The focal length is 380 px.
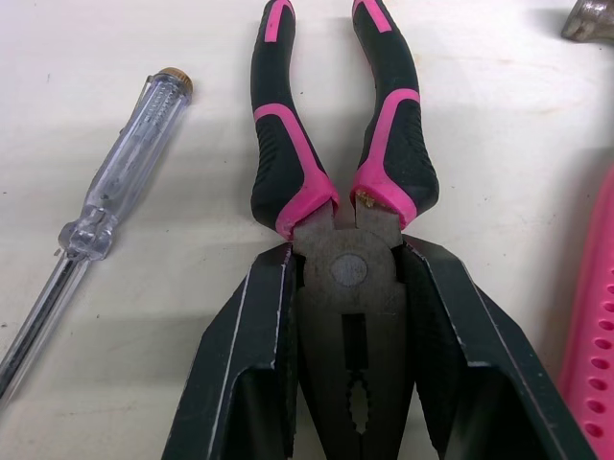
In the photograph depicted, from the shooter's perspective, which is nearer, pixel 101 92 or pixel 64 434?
pixel 64 434

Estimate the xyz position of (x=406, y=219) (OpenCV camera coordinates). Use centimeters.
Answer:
(2.4, -0.2, 8.9)

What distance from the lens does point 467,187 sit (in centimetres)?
11.4

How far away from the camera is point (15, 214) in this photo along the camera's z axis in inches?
4.26

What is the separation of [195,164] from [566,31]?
14.9 cm

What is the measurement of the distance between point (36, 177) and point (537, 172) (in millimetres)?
156

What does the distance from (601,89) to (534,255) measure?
7.7 centimetres

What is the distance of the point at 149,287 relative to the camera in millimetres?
100

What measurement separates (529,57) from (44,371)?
18.6 cm

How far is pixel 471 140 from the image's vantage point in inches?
4.78

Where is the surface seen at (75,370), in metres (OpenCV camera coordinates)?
(-0.057, 0.035, 0.091)

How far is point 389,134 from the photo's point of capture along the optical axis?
0.096 meters

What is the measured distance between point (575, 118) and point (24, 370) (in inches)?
7.11

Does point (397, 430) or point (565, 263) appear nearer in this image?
point (397, 430)

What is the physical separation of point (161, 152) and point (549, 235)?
0.394 feet

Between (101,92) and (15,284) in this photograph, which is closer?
(15,284)

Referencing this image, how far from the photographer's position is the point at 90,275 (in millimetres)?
101

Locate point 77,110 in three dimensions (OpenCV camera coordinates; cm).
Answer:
(-7.8, -4.1, 12.5)

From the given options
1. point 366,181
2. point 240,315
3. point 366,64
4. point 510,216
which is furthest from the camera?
point 366,64

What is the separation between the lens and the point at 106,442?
3.35 inches

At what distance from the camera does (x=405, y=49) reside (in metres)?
0.116

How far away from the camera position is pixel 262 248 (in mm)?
106

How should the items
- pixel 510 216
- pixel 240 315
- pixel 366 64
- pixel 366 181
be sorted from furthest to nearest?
pixel 366 64, pixel 510 216, pixel 366 181, pixel 240 315
